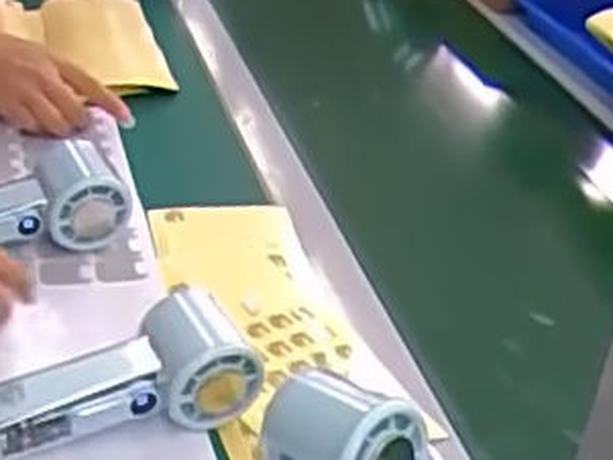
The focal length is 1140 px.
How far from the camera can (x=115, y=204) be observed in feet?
2.53

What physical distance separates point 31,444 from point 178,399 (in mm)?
83

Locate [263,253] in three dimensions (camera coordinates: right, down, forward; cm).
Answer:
(-3.1, 1.7, 81.9)

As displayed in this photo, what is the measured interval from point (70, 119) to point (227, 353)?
0.40 meters

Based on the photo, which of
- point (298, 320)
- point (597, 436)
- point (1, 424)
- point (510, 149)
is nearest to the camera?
point (597, 436)

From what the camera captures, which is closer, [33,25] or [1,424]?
[1,424]

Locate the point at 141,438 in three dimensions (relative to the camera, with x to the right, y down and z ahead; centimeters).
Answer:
(-9.1, 11.5, 62.7)

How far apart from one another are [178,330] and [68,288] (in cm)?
14.7

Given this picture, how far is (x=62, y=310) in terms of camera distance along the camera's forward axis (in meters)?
0.74

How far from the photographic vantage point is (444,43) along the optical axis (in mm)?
1529

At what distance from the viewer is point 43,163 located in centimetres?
79.2

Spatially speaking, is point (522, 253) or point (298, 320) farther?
point (522, 253)

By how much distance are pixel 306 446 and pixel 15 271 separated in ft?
0.65

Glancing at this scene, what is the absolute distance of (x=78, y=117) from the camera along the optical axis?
94.6cm

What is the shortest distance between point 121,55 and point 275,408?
0.65m

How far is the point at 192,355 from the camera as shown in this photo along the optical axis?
61.6cm

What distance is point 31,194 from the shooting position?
767 mm

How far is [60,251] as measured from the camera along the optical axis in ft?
2.52

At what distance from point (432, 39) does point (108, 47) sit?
1.879ft

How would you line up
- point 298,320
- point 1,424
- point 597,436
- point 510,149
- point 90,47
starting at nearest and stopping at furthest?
point 597,436
point 1,424
point 298,320
point 90,47
point 510,149

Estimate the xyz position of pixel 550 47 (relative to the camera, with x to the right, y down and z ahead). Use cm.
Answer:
(26.8, -20.1, 128.9)

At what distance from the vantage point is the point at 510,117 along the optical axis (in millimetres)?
1610
